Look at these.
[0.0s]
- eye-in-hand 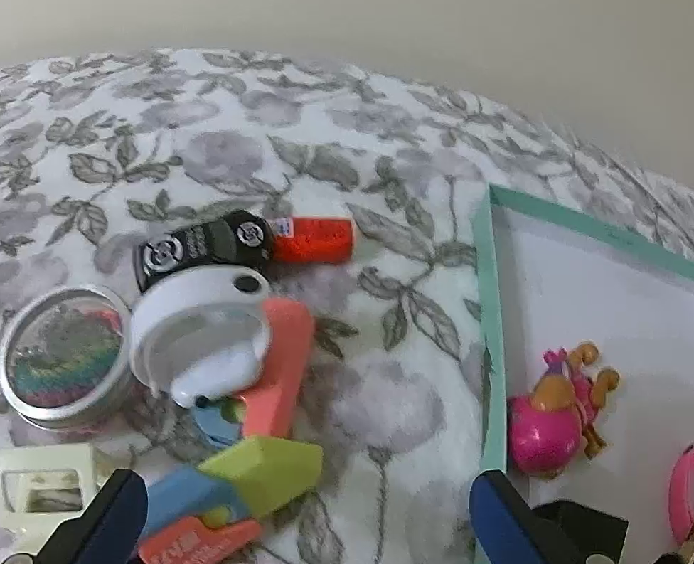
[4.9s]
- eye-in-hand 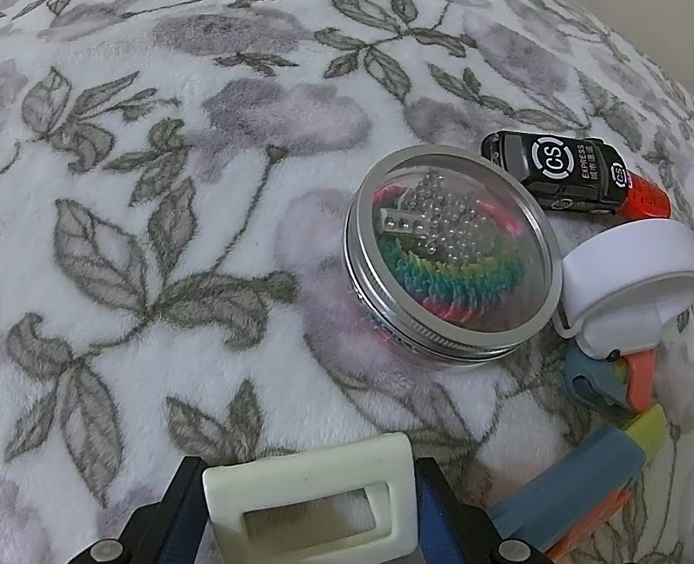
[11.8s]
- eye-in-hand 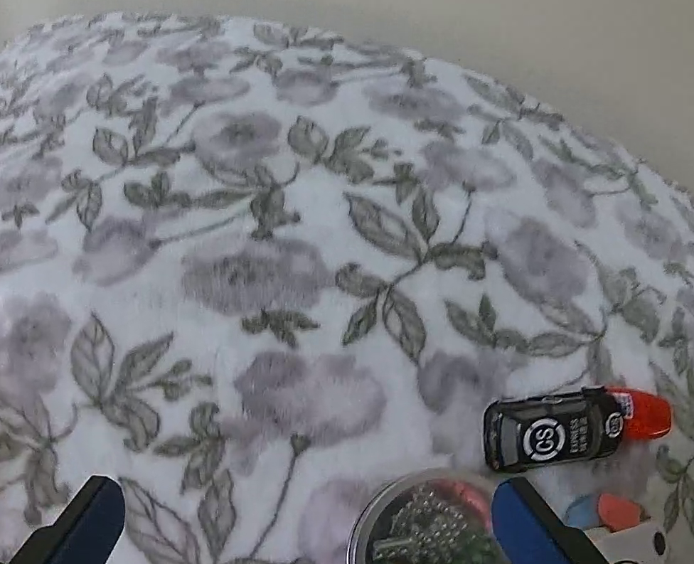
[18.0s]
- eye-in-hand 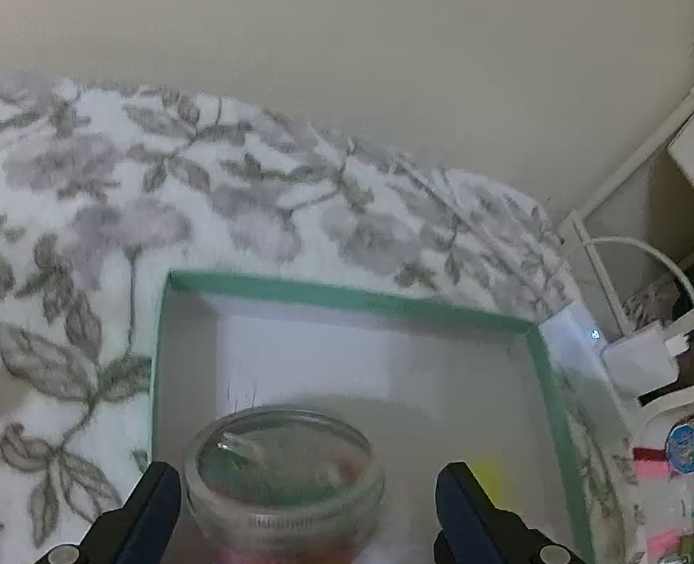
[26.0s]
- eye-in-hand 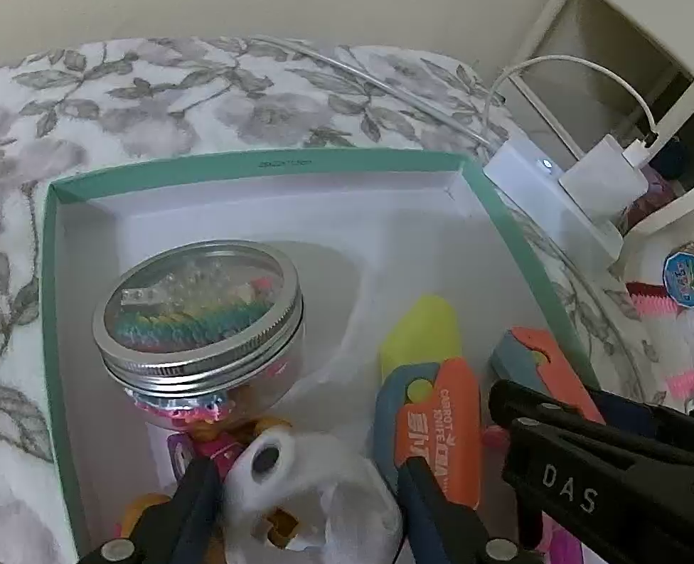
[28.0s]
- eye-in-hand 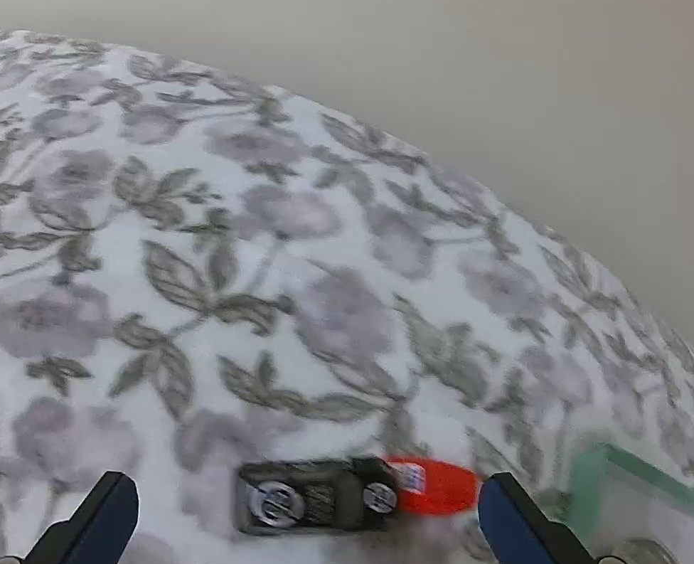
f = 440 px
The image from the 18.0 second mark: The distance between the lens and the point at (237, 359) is 19.8 centimeters.
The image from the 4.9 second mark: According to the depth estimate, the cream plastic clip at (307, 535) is 10.3 centimeters from the camera.
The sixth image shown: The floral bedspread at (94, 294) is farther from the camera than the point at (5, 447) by 6.2 centimeters.
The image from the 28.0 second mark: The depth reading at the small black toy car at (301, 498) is 15.5 centimeters.
